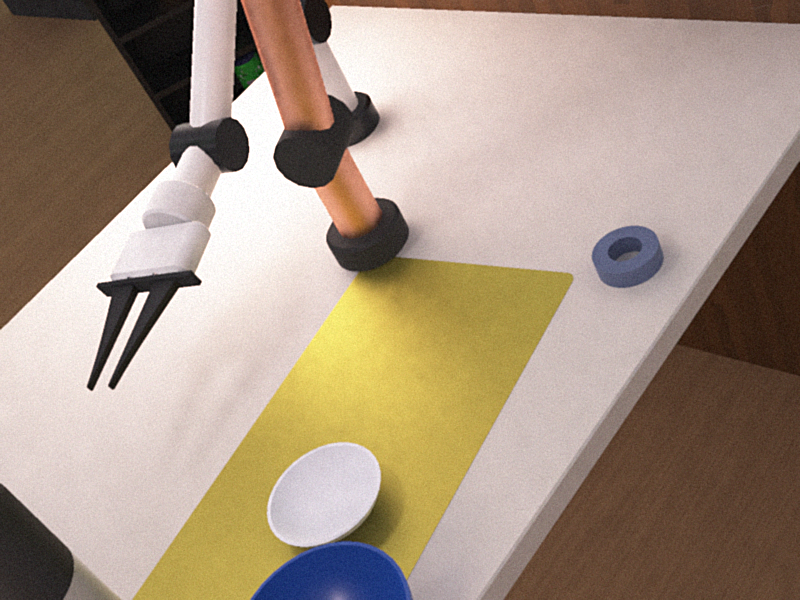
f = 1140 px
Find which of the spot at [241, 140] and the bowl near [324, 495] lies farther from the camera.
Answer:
The spot at [241, 140]
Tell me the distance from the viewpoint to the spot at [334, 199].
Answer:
Approx. 1159 mm
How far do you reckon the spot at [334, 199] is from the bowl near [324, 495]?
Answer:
Approx. 319 mm
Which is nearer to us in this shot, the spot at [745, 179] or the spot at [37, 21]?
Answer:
The spot at [745, 179]
